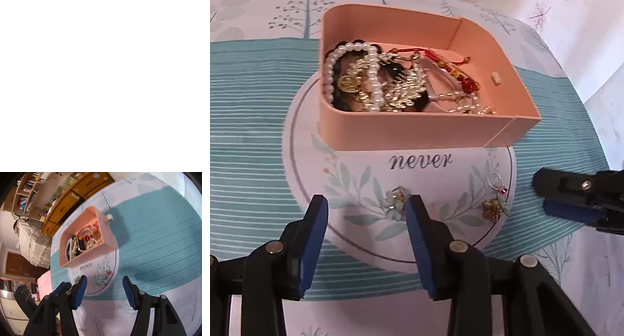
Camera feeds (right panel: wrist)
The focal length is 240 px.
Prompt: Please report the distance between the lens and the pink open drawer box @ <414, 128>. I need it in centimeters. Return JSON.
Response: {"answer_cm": 16.0}

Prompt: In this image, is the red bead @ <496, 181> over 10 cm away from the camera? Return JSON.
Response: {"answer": true}

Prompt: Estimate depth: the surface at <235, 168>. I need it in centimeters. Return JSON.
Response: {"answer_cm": 13.2}

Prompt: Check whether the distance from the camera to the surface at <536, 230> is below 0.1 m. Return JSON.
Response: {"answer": false}

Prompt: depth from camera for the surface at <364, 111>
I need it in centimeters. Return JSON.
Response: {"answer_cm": 17.5}

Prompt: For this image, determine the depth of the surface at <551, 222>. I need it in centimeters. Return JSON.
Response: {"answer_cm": 21.5}

